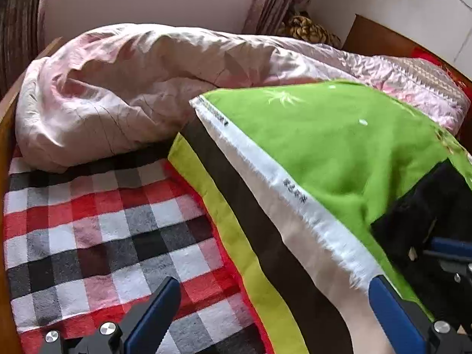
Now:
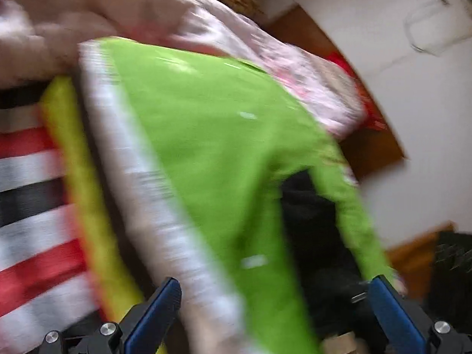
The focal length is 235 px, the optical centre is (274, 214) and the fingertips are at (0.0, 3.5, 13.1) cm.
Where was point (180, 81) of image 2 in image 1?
[288, 108]
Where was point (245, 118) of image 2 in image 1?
[361, 125]
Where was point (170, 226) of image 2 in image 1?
[320, 222]
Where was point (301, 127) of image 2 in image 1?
[416, 122]
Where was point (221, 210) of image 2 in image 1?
[362, 206]
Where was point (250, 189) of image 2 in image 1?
[386, 184]
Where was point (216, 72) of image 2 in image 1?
[317, 95]
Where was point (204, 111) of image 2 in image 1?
[319, 127]
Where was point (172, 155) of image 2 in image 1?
[302, 168]
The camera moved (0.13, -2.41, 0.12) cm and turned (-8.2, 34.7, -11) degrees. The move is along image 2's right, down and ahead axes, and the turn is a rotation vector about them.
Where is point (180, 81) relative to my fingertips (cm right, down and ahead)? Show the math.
In image 1: (288, 108)
Lens distortion: too large to triangulate
Depth by eye ~ 20.0 cm
Right of the camera ~ -9.7 cm
Down from the camera ~ -13.8 cm
From the fingertips = (right, down, depth) - fingertips = (-9.7, -13.8, 20.0) - (0.0, 3.5, 13.1) = (-9.7, -17.3, 6.9) cm
Between the fingers? no
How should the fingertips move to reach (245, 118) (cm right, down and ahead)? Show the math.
In image 1: (361, 125)
Lens distortion: noticeable, but triangulation still works here
Corrected for the turn = (361, 125) rotated by (8.2, -34.7, 11) degrees = (234, 95)
Parallax in y = 95 - 118 = -23 px
Pixels from centre = 95 - 214 = -119 px
Depth = (focal length * move down - pixels from centre * move ahead) / parallax = (235 * (-2.41) - (-119) * 0.12) / (-23) = (-566.35 - (-14.28)) / (-23) = -552.07 / (-23) = 24.0 cm
Right of the camera ~ -3.2 cm
Down from the camera ~ -10.5 cm
From the fingertips = (right, down, depth) - fingertips = (-3.2, -10.5, 24.0) - (0.0, 3.5, 13.1) = (-3.2, -14.0, 10.9) cm
Between the fingers? no
